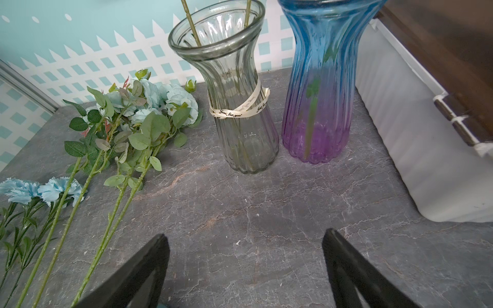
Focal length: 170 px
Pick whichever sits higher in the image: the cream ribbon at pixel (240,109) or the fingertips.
The cream ribbon at pixel (240,109)
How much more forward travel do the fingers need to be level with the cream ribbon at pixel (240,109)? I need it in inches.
5.8 inches
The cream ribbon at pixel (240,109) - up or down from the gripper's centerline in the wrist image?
Up
